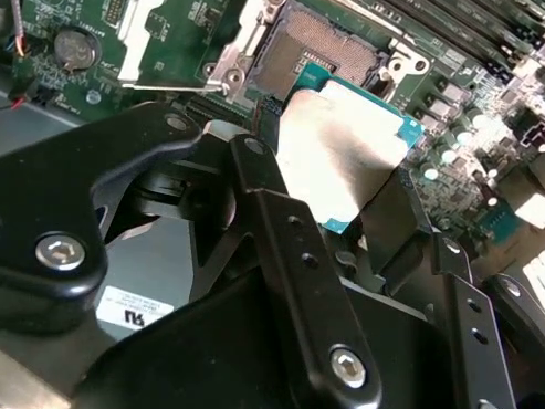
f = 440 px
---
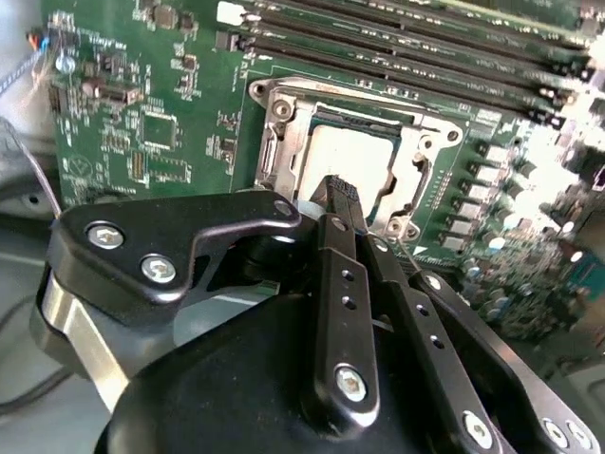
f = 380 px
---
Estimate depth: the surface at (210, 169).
190 millimetres
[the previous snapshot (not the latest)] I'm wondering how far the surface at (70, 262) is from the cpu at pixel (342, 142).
102 millimetres
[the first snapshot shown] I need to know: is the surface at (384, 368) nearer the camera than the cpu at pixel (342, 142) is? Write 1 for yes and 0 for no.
1
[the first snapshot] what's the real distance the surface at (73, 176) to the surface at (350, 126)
93 millimetres
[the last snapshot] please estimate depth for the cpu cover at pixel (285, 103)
166 millimetres
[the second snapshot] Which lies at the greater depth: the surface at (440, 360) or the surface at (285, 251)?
the surface at (285, 251)
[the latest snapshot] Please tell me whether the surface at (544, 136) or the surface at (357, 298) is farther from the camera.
the surface at (544, 136)
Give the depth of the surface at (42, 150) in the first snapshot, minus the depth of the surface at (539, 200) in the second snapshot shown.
-115 millimetres
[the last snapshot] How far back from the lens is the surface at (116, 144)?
184 millimetres
